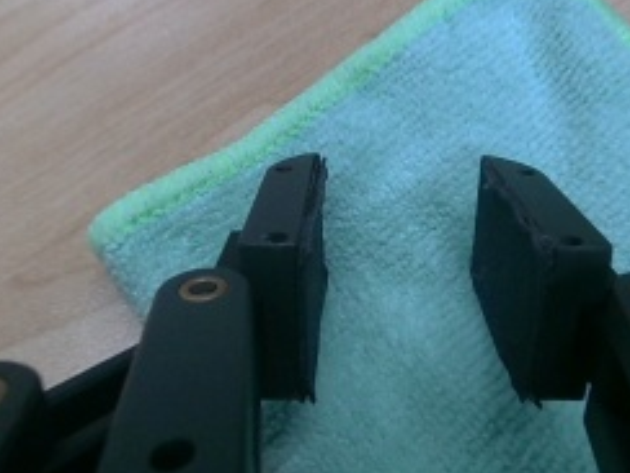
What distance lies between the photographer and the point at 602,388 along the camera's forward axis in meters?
0.073

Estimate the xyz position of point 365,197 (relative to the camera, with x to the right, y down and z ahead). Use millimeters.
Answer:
(10, -7, 105)

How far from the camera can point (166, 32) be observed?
13.5 cm

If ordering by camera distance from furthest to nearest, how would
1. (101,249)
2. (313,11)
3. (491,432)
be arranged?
(313,11), (101,249), (491,432)

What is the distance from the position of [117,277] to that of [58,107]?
0.046m

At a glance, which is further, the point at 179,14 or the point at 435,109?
the point at 179,14

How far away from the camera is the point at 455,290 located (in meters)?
0.100

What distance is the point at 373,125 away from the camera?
0.367 ft

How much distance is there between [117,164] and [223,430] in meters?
0.084

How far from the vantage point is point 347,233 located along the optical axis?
0.103m

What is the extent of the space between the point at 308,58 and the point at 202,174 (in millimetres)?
43

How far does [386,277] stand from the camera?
10.1 cm

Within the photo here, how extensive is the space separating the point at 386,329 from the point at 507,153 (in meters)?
0.043

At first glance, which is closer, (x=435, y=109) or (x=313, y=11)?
(x=435, y=109)

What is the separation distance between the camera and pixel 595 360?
0.247ft

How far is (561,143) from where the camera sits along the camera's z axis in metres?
0.110

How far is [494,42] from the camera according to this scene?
4.76 inches

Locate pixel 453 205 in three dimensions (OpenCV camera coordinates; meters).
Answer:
(0.026, -0.006, 0.105)

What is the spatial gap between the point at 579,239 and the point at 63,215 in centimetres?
10.0

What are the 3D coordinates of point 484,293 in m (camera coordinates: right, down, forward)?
(0.030, 0.010, 0.096)

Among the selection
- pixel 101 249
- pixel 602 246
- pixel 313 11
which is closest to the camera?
pixel 602 246

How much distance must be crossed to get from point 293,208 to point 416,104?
0.043 meters

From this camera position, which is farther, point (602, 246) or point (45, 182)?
point (45, 182)
